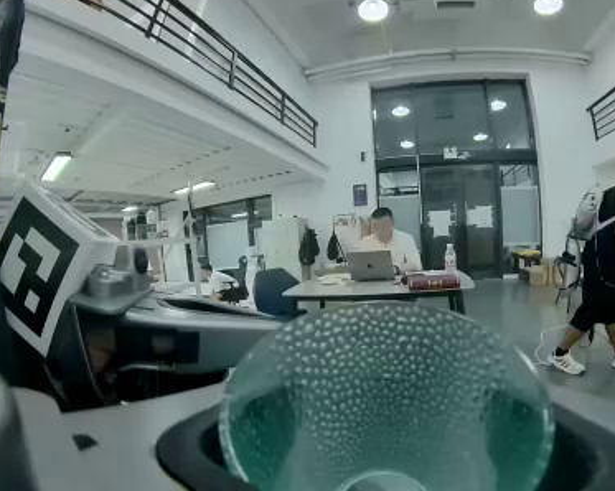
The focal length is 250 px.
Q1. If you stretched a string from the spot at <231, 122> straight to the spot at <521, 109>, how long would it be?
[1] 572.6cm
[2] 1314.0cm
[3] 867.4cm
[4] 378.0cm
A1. [1] 572.6cm

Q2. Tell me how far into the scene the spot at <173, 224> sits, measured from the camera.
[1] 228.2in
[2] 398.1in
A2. [1] 228.2in

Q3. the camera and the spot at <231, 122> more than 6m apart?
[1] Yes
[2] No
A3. [2] No

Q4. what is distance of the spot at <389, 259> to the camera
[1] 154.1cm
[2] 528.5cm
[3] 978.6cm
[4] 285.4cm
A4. [1] 154.1cm

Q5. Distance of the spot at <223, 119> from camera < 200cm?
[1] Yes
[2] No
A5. [2] No

